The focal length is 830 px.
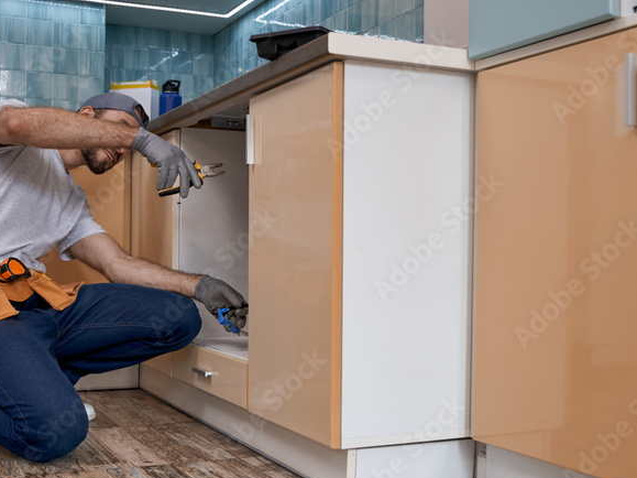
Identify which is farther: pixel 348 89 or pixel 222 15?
pixel 222 15

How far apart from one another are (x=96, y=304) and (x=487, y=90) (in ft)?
4.23

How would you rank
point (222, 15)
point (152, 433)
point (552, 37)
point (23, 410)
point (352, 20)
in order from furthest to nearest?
point (222, 15), point (352, 20), point (152, 433), point (23, 410), point (552, 37)

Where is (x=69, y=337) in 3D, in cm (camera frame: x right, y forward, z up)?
(-71, 235, -28)

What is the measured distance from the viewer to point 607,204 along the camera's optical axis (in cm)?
140

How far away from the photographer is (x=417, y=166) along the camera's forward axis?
1700 millimetres

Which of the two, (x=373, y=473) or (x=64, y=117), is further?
(x=64, y=117)

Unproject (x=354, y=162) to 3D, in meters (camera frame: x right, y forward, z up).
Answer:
(0.07, 1.63, 0.15)

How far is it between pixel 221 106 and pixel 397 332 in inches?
32.8

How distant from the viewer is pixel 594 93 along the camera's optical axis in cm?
144

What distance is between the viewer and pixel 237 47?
3.92 metres

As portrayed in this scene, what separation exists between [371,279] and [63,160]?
4.45ft

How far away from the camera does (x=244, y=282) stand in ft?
8.82

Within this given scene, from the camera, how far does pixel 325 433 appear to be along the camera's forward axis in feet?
5.39

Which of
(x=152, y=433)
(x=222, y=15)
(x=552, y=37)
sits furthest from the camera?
(x=222, y=15)

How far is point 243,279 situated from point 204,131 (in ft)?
1.59

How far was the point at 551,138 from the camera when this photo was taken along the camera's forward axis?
1530 millimetres

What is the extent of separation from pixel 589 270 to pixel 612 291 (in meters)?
0.06

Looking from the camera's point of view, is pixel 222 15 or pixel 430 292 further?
pixel 222 15

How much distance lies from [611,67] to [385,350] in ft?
2.20

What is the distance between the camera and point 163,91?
3100 millimetres

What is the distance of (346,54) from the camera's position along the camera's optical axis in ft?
5.27

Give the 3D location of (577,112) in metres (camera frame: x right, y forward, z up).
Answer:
(0.45, 1.48, 0.22)
